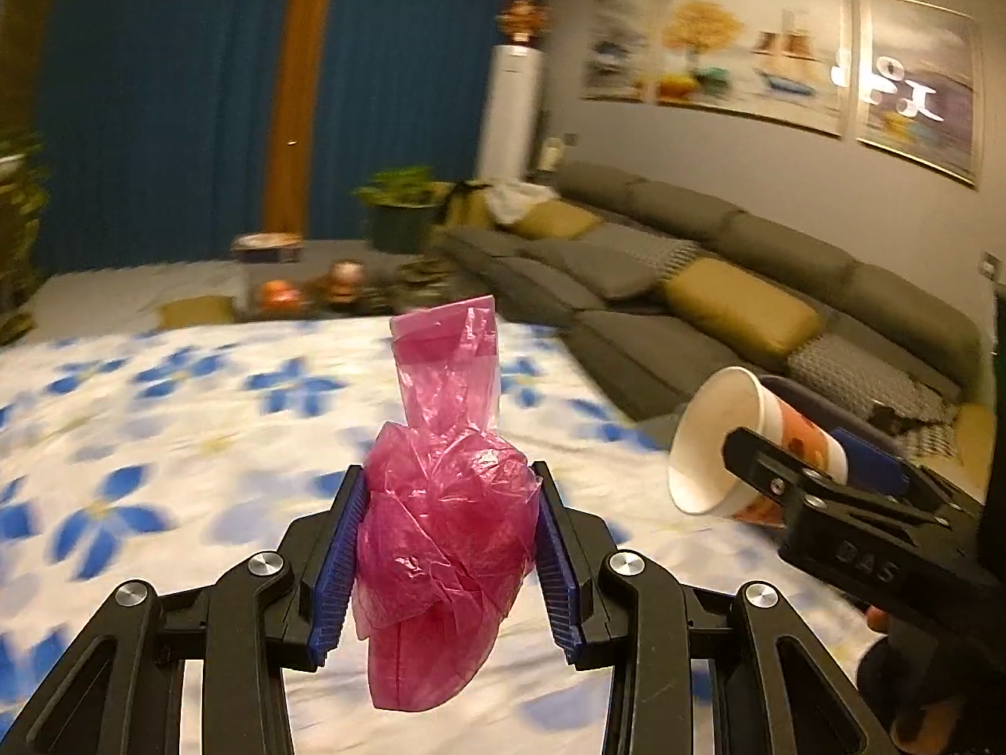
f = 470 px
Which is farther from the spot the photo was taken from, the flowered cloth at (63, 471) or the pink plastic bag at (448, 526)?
The flowered cloth is further.
